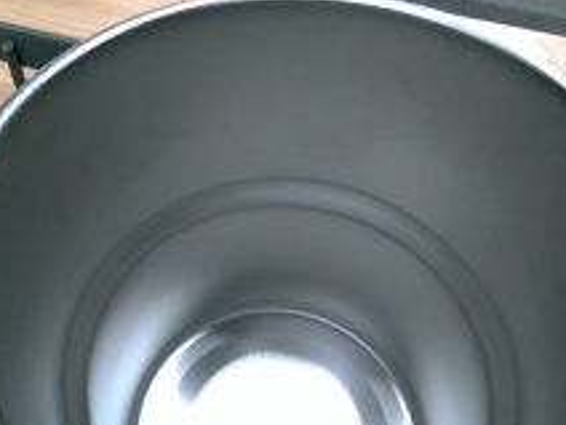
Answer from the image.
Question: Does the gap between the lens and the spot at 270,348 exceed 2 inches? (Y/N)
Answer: Y

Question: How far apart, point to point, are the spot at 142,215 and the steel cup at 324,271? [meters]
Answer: 0.034 meters

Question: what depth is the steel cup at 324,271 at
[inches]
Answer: 4.1 inches

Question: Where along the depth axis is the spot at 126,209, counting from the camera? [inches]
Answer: 3.4 inches

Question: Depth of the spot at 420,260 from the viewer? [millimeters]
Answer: 95 millimeters

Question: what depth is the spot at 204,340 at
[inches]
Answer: 4.2 inches

